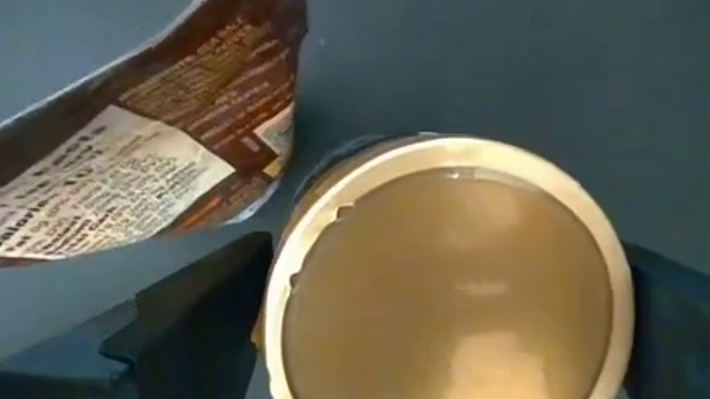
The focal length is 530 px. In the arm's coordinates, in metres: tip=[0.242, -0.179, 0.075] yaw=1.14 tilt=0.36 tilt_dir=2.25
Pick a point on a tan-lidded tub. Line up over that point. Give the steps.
Tan-lidded tub: at (447, 298)
Spot straight below the gripper: (426, 263)
Error right in the image ≈ -0.004 m
Error up in the image ≈ 0.001 m
Image right, in the arm's axes = (cos(yaw), sin(yaw)) = (cos(1.14), sin(1.14)) = (0.418, 0.909)
Image up, in the arm's axes = (-sin(yaw), cos(yaw)) = (-0.909, 0.418)
Move = error right * image right + error up * image up = -0.004 * (0.418, 0.909) + 0.001 * (-0.909, 0.418) = (-0.003, -0.003) m
Goal = tip + move = (0.242, -0.179) + (-0.003, -0.003) = (0.239, -0.182) m
Distance to move = sqrt((-0.003)^2 + (-0.003)^2) = 0.004 m
Already lined up (within 0.02 m)? 0.004 < 0.02, so yes
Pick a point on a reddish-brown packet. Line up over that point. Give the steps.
Reddish-brown packet: at (96, 183)
Spot straight below the gripper: (426, 263)
Error right in the image ≈ -0.061 m
Error up in the image ≈ 0.017 m
Image right, in the arm's axes = (cos(yaw), sin(yaw)) = (cos(1.14), sin(1.14)) = (0.418, 0.909)
Image up, in the arm's axes = (-sin(yaw), cos(yaw)) = (-0.909, 0.418)
Move = error right * image right + error up * image up = -0.061 * (0.418, 0.909) + 0.017 * (-0.909, 0.418) = (-0.041, -0.048) m
Goal = tip + move = (0.242, -0.179) + (-0.041, -0.048) = (0.201, -0.227) m
Distance to move = sqrt((-0.041)^2 + (-0.048)^2) = 0.063 m
Already lined up (within 0.02 m)? 0.063 >= 0.02, so no
